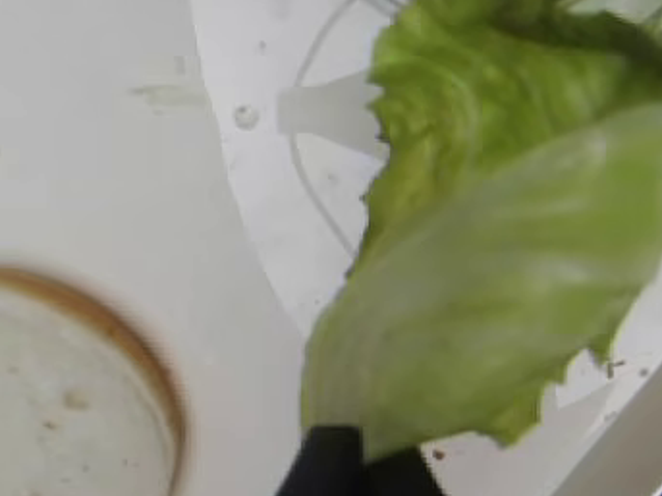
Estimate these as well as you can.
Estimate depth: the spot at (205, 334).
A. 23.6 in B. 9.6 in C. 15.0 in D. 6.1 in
B
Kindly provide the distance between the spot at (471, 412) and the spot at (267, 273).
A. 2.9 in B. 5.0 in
B
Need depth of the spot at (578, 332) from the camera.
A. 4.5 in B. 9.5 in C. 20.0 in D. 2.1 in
A
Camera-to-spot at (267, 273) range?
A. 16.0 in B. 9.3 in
B
